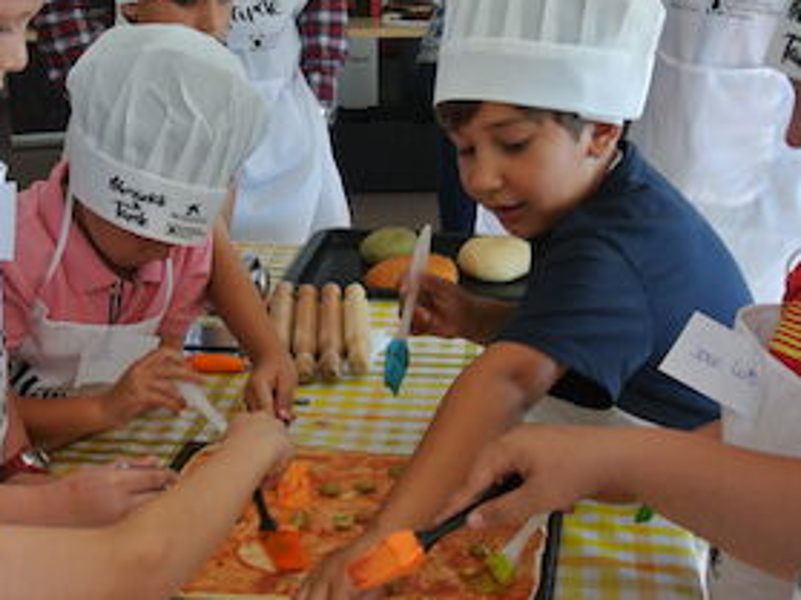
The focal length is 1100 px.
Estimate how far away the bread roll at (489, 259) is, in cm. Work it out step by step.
Endpoints: (457, 259), (531, 259)
True span ≈ 13.5 cm
Span in the image = 531 - 457 = 74 px
Distance from the camera = focal length · true span / span in the image = 1100 · 13.5 / 74 = 200.7 cm
